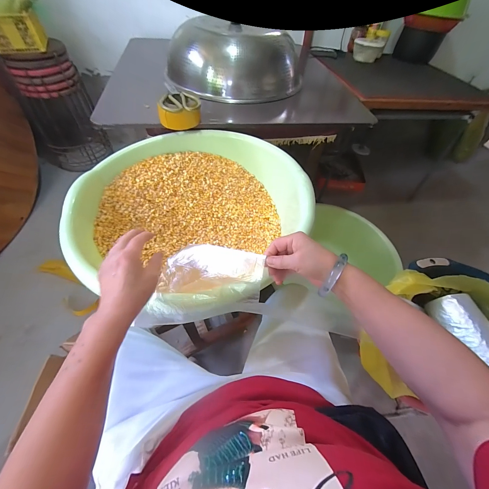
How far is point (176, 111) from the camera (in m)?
0.651
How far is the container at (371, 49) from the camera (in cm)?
130.5
